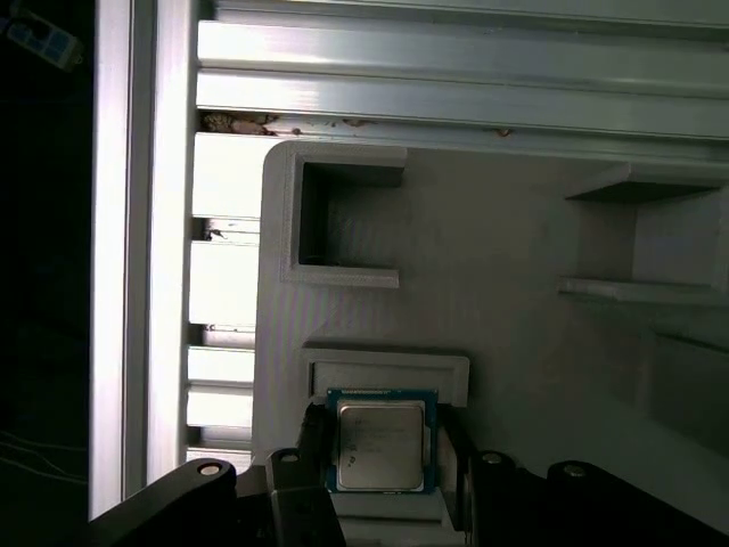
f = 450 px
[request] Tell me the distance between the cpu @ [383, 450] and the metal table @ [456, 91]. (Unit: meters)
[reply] 0.131 m
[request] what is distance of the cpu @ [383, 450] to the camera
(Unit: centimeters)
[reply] 15.2 cm
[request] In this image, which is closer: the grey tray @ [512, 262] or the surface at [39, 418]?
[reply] The grey tray @ [512, 262]
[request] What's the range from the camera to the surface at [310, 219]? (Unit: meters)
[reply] 0.135 m
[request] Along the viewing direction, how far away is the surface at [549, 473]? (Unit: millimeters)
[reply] 105 mm
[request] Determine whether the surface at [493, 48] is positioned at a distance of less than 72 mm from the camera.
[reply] No
